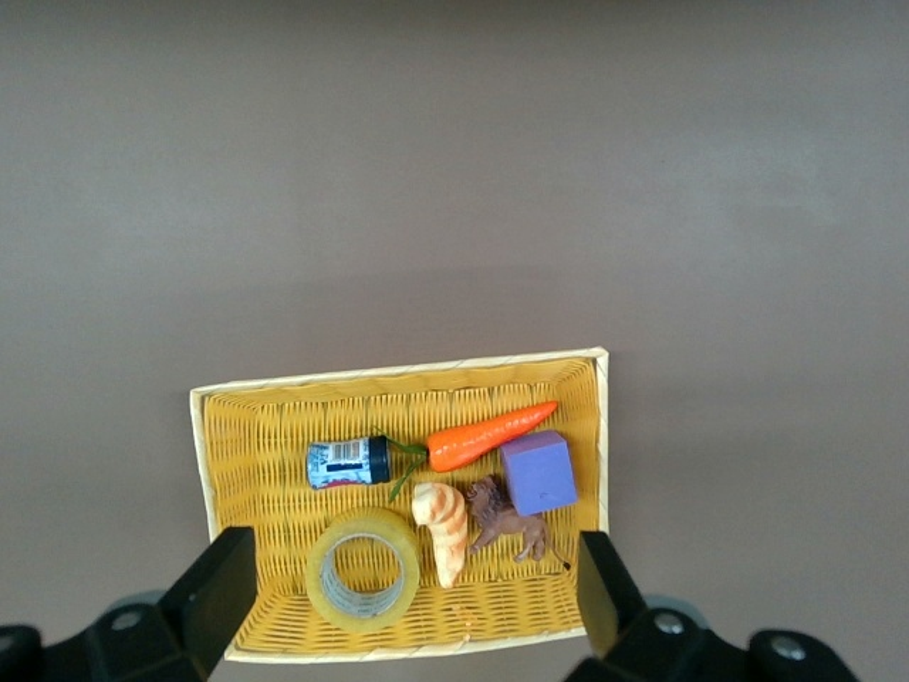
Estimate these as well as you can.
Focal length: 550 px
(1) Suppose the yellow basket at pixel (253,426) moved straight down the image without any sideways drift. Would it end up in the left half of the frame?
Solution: yes
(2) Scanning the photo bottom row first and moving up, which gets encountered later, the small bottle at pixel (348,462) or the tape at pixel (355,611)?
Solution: the small bottle
